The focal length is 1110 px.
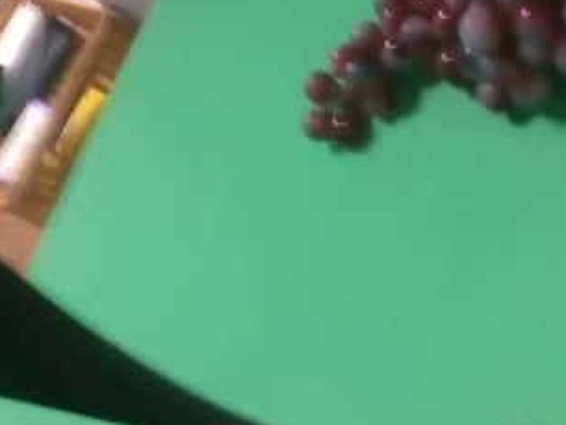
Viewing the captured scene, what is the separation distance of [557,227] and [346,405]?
0.124 meters

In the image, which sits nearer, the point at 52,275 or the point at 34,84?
the point at 52,275

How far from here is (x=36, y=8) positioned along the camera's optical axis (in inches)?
58.36

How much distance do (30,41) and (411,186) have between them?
1025 mm

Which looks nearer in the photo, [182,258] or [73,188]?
[182,258]

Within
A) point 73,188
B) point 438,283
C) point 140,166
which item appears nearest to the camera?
point 438,283

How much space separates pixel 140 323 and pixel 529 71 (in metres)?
0.296

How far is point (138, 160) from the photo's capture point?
0.762 meters

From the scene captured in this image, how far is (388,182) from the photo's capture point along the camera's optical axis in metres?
0.549

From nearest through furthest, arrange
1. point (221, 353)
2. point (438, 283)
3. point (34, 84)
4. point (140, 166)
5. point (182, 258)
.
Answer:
point (438, 283) < point (221, 353) < point (182, 258) < point (140, 166) < point (34, 84)

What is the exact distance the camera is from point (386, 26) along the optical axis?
54.6cm

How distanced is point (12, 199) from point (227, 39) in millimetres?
581

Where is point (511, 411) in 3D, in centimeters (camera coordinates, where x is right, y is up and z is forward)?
(8.7, -7.6, 43.0)

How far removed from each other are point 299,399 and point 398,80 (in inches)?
6.78

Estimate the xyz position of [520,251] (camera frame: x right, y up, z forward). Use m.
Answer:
(0.099, -0.016, 0.464)

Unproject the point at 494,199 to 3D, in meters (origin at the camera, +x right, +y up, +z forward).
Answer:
(0.093, 0.006, 0.489)

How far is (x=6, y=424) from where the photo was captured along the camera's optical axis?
28.37 inches

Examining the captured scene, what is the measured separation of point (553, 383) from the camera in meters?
0.421

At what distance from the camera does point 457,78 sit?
0.512 m

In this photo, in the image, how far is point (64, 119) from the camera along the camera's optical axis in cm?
125.6

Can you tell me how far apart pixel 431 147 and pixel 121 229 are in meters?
0.266

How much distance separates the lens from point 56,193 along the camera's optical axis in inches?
49.61

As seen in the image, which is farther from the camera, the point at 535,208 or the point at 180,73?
the point at 180,73
